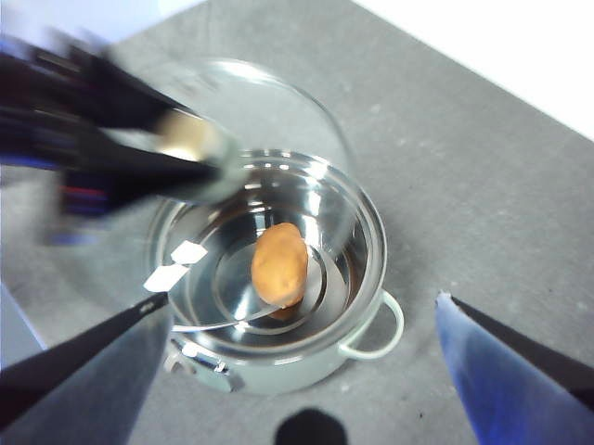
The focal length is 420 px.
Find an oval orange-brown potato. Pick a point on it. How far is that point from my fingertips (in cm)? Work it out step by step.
Where the fingertips would meet: at (304, 301), depth: about 13.4 cm
Oval orange-brown potato: at (279, 261), depth: about 43.1 cm
Ahead = object depth - fingertip depth = 43.1 - 13.4 = 29.7 cm
Right of the fingertips: about -2.5 cm
Down from the fingertips: about 1.6 cm
Straight-line distance = sqrt(ahead^2 + right^2 + down^2) = sqrt(29.7^2 + (-2.5)^2 + 1.6^2) = 29.8 cm
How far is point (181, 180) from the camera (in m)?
0.264
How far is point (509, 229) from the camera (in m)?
0.583
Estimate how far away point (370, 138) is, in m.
0.666
